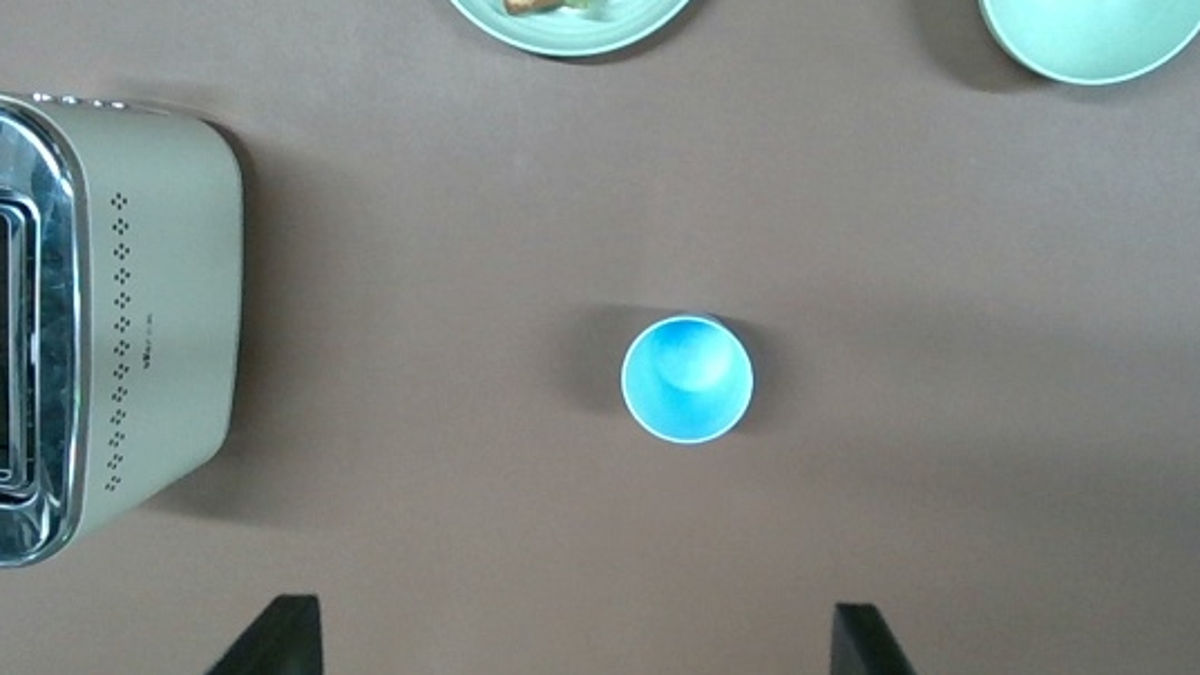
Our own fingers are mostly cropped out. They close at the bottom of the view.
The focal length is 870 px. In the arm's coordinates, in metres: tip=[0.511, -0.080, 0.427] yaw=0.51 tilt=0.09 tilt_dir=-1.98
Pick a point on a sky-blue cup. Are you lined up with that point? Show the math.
Sky-blue cup: pixel (687, 378)
Spot straight below the gripper: (660, 330)
Offset right in the image: about 0.016 m
Offset up in the image: about -0.037 m
Image right, in the arm's axes = (cos(yaw), sin(yaw)) = (cos(0.51), sin(0.51)) = (0.873, 0.488)
Image up, in the arm's axes = (-sin(yaw), cos(yaw)) = (-0.488, 0.873)
Move = offset right * image right + offset up * image up = 0.016 * (0.873, 0.488) + (-0.037) * (-0.488, 0.873) = (0.032, -0.024) m
New position = tip + move = (0.511, -0.080) + (0.032, -0.024) = (0.543, -0.104) m
Length of the move = sqrt(0.032^2 + (-0.024)^2) = 0.040 m
Lined up (within 0.02 m)? 0.040 >= 0.02, so no
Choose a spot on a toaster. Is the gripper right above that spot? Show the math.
Toaster: pixel (77, 224)
Spot straight below the gripper: (660, 330)
Offset right in the image: about -0.286 m
Offset up in the image: about 0.079 m
Image right, in the arm's axes = (cos(yaw), sin(yaw)) = (cos(0.51), sin(0.51)) = (0.873, 0.488)
Image up, in the arm's axes = (-sin(yaw), cos(yaw)) = (-0.488, 0.873)
Move = offset right * image right + offset up * image up = -0.286 * (0.873, 0.488) + 0.079 * (-0.488, 0.873) = (-0.288, -0.071) m
New position = tip + move = (0.511, -0.080) + (-0.288, -0.071) = (0.223, -0.151) m
Length of the move = sqrt((-0.288)^2 + (-0.071)^2) = 0.297 m
Lined up (within 0.02 m)? 0.297 >= 0.02, so no
